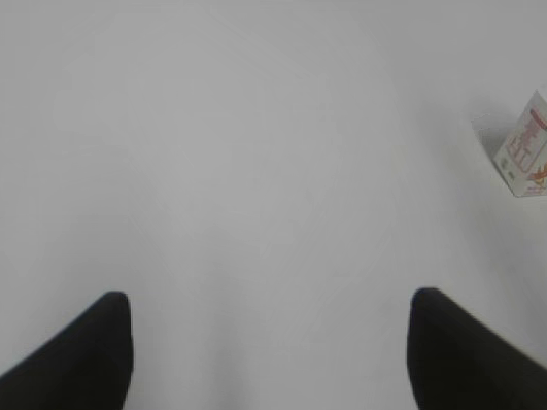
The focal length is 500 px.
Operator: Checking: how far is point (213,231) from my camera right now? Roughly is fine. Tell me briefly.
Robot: 36 centimeters.
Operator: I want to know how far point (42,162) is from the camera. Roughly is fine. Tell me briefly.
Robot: 39 centimeters or so.
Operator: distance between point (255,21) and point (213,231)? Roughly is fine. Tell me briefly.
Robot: roughly 29 centimeters
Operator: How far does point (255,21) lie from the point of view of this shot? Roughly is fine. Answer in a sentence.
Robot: I'd say 55 centimeters.
